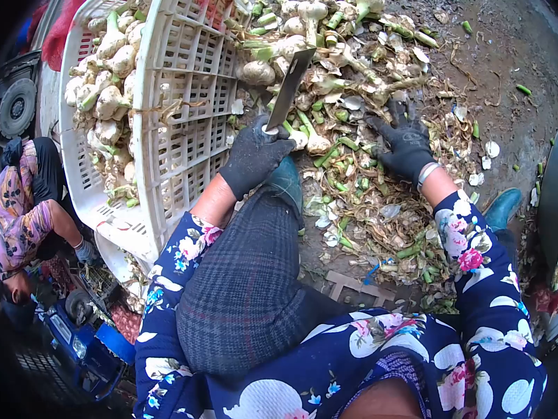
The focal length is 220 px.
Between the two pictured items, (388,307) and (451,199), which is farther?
(388,307)

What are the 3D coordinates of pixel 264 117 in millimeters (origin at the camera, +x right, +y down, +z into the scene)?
(-23, -130, 284)

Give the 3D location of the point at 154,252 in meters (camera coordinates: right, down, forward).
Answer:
(-0.198, 0.066, 0.293)

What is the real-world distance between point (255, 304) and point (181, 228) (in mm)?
157

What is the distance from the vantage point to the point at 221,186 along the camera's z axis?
0.28m

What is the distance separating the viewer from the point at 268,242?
0.866 ft

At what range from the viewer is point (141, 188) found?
9.46 inches

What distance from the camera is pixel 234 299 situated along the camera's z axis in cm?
18.2

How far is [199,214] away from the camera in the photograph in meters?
0.27

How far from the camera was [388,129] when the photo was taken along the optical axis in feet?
1.08

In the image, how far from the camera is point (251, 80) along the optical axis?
358mm

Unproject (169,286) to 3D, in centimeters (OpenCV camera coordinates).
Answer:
(-14.4, 9.8, 24.0)

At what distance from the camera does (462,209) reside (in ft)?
0.74

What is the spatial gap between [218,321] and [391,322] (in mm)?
191

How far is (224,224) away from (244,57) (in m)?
0.32

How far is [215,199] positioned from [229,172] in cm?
4.1

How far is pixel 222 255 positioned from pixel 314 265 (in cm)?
42.5

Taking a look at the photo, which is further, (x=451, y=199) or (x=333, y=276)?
(x=333, y=276)

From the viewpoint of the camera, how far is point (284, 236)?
30.0 centimetres

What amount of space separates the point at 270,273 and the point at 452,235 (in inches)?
10.35
